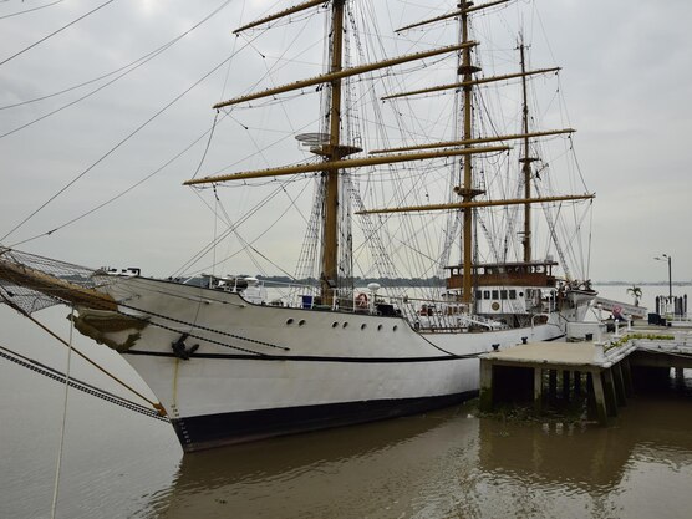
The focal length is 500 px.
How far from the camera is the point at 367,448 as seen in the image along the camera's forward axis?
12.1 m

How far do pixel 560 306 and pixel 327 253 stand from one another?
16.8 meters

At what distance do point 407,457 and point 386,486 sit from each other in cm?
191

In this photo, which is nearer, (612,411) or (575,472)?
(575,472)

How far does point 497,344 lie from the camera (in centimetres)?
1961

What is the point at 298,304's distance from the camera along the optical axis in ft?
45.0

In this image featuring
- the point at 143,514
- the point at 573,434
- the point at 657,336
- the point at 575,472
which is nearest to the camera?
the point at 143,514

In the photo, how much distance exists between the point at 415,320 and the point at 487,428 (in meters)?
4.40

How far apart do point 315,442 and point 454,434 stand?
12.7ft

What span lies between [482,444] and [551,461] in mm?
1835

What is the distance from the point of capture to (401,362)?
570 inches

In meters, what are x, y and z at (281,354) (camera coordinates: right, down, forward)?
(-1.53, 2.26, 11.96)

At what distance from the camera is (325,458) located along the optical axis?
37.2 ft

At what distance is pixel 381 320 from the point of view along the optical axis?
540 inches

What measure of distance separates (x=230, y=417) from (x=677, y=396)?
659 inches

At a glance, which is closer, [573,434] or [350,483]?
[350,483]

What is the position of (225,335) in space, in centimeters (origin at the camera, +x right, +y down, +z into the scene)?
(-271, 172, 1135)

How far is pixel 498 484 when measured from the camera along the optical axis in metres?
9.83

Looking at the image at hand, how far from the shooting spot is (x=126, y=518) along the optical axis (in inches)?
339

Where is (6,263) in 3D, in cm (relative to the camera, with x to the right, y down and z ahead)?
(-561, 6, 842)

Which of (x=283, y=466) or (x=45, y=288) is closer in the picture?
(x=45, y=288)

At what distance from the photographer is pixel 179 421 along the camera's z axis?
1118cm

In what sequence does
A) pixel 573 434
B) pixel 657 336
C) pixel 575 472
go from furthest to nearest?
pixel 657 336 > pixel 573 434 > pixel 575 472
